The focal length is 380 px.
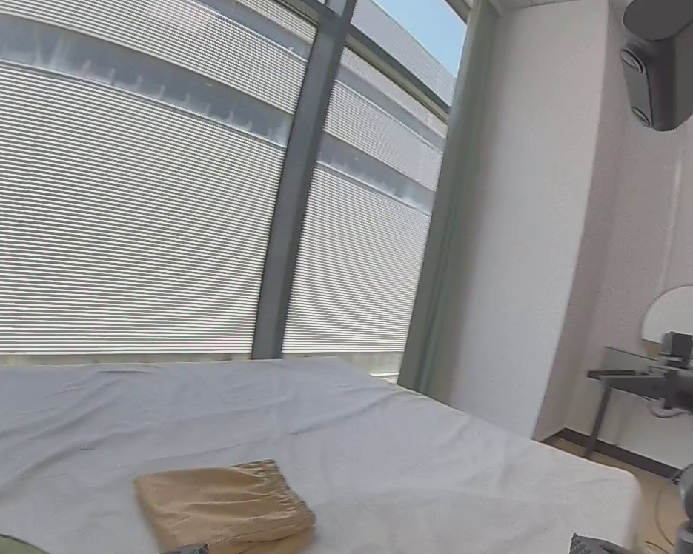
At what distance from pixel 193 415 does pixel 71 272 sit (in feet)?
2.389

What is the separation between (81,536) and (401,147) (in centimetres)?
225.2

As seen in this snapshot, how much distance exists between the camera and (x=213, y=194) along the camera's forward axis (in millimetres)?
1590

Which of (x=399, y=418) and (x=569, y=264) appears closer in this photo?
(x=399, y=418)

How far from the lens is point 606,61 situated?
199.4 cm

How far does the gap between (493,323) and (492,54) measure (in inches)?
74.28

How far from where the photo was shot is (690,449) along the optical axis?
1735mm

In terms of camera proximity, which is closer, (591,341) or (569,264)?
(569,264)

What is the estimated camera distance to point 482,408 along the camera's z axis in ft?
7.000

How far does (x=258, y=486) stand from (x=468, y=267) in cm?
203.7

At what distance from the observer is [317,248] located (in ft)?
6.218

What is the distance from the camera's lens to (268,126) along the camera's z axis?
173.9 cm

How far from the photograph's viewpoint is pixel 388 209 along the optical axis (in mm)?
2184

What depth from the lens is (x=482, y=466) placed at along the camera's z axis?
882 mm

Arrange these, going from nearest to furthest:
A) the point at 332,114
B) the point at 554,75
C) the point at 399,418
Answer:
the point at 399,418 < the point at 332,114 < the point at 554,75

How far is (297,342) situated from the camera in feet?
6.106

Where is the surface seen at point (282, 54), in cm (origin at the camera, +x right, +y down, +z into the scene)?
(-30.7, -105.2, 172.7)

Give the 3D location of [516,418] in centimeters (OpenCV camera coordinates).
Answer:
(99.2, 80.0, 199.6)

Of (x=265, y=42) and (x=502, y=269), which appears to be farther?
(x=502, y=269)

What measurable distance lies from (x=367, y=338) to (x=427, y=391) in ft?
1.872

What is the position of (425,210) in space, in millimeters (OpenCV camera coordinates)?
(485, -425, 2399)

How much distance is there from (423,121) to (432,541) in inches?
94.89

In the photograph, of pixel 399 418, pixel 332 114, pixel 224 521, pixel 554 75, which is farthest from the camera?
pixel 554 75
